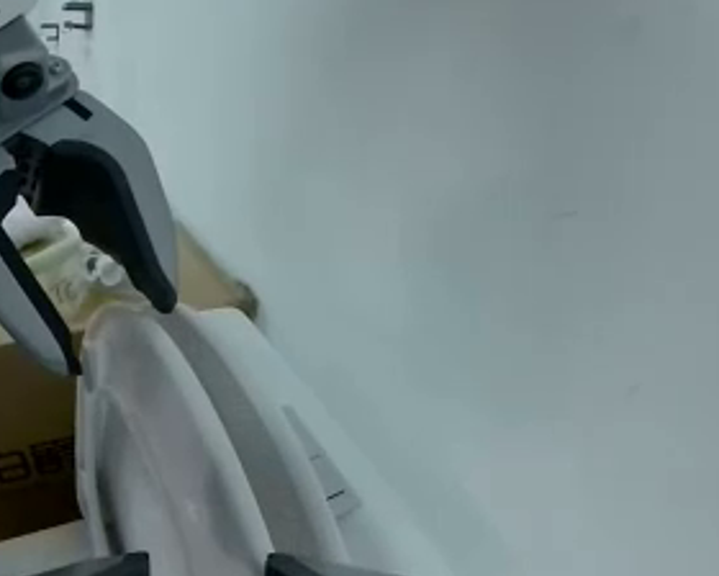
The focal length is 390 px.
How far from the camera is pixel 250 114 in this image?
49.9 centimetres

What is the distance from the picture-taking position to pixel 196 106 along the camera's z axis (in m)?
0.607

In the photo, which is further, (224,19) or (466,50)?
(224,19)

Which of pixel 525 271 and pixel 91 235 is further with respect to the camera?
pixel 525 271

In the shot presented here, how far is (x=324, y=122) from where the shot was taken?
0.407 meters

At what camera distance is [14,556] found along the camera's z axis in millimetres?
282

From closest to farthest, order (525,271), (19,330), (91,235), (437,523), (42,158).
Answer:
1. (19,330)
2. (42,158)
3. (91,235)
4. (525,271)
5. (437,523)

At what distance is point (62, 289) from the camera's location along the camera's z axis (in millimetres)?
408

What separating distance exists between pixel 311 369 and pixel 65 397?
324 mm

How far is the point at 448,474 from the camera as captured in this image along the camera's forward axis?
329mm

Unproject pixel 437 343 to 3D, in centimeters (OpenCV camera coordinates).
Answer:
(6.6, 4.4, 33.7)

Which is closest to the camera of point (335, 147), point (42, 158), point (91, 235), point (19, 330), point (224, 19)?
point (19, 330)

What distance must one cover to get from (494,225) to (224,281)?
0.385 m

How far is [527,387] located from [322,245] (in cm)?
24.3

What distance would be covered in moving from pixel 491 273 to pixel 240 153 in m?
0.382

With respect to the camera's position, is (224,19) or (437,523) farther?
(224,19)

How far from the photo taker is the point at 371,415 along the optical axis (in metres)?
0.395

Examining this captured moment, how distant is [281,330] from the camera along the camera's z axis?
496 mm

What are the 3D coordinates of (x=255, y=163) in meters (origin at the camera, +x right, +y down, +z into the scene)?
(-0.127, -0.167, 0.503)

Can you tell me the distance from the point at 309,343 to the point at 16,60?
394 millimetres

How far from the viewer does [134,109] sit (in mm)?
857

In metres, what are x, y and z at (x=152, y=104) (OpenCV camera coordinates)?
(-0.412, -0.424, 0.755)

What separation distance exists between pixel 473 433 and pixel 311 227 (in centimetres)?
26.1
